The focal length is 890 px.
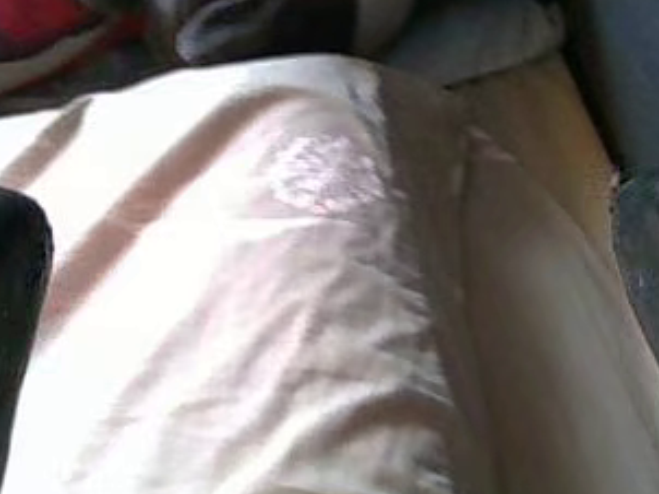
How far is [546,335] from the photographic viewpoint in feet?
1.656

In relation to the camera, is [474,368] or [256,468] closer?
[256,468]

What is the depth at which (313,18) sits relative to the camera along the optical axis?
21.26 inches

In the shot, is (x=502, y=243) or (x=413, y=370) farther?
(x=502, y=243)

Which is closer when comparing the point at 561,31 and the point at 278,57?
the point at 278,57

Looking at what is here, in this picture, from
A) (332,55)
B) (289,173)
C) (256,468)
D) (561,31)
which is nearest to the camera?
(256,468)

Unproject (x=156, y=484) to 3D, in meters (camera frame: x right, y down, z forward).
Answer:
(-0.064, 0.087, 0.323)

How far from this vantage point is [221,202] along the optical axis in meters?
0.432

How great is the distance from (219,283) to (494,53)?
375 mm

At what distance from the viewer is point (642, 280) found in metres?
0.099

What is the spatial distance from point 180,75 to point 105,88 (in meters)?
0.176

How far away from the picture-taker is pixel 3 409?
0.088 meters

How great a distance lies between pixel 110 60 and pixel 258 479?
468 millimetres

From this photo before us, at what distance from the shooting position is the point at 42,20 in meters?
0.630

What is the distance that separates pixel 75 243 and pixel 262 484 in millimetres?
175

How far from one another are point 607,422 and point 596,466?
0.090ft

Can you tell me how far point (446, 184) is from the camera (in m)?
0.562

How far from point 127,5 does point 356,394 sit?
13.96 inches

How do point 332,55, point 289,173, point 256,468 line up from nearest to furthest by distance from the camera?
point 256,468 → point 289,173 → point 332,55

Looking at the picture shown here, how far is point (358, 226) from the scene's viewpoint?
41.2cm

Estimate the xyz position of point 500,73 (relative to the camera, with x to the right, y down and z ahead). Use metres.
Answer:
(0.133, -0.136, 0.679)

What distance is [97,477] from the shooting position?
33.0cm

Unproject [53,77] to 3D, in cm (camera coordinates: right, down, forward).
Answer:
(-21.9, -13.4, 68.9)
